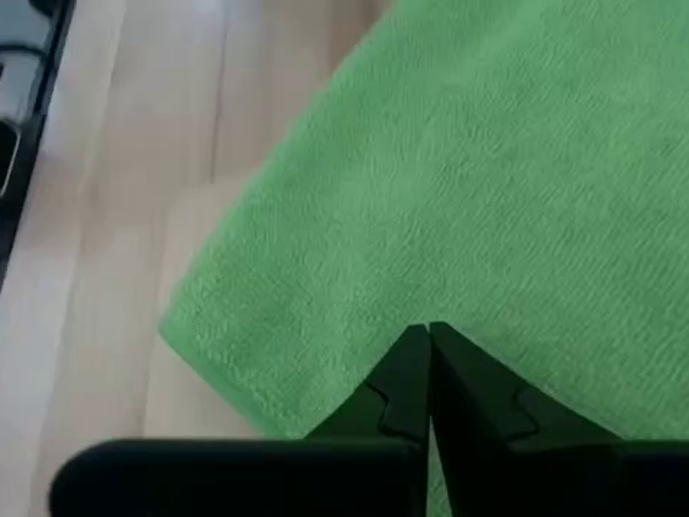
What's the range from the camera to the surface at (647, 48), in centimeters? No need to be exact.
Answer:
12 centimeters.
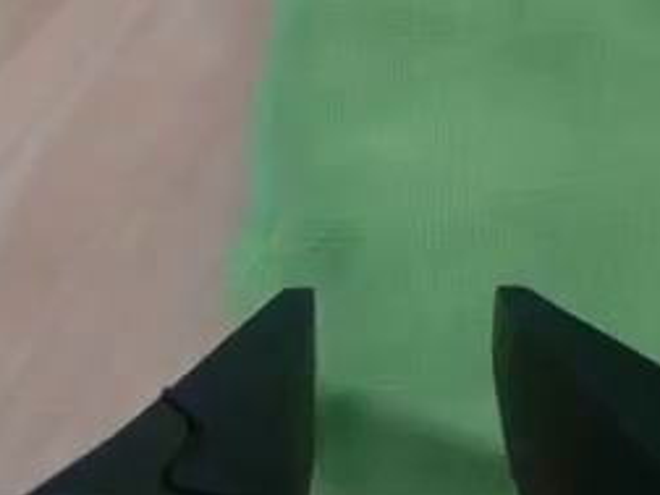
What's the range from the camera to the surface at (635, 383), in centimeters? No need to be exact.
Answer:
8 centimeters.
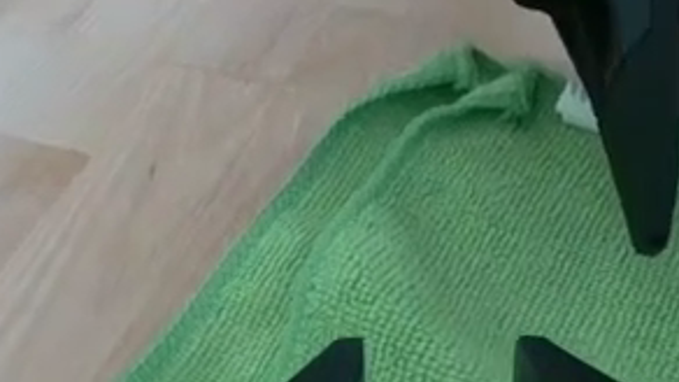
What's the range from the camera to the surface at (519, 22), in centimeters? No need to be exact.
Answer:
26 centimeters.
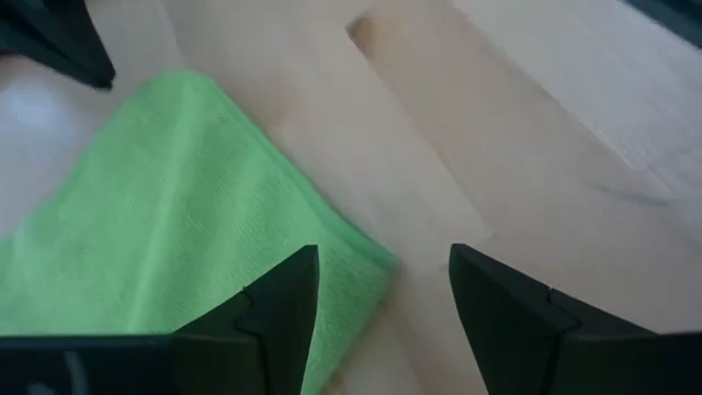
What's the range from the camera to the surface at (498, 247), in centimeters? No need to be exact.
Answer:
12 centimeters.
